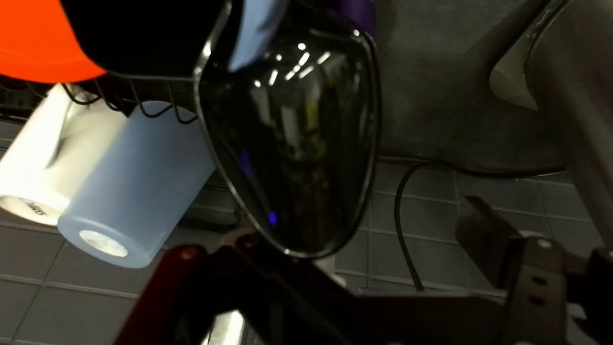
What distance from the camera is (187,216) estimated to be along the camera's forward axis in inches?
13.71

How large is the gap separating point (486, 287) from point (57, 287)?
0.395 metres

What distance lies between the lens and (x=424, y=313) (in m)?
0.087

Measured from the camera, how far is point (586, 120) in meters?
0.211

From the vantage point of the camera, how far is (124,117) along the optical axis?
0.313 meters

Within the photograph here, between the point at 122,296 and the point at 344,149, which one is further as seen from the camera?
the point at 122,296

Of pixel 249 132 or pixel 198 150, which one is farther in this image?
pixel 198 150

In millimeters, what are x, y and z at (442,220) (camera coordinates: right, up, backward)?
(146, -51, -378)

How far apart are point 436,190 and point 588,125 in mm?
193

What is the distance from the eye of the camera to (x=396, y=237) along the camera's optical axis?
36.2cm

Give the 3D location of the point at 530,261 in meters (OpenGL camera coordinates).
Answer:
(0.066, -0.026, -0.104)

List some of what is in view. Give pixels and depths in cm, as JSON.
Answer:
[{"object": "bluish cup", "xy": [139, 187], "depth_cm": 26.4}]

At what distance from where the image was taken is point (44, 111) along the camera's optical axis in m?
0.267

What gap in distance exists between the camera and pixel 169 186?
280mm

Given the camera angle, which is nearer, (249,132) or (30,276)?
(249,132)

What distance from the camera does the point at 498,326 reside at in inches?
2.91
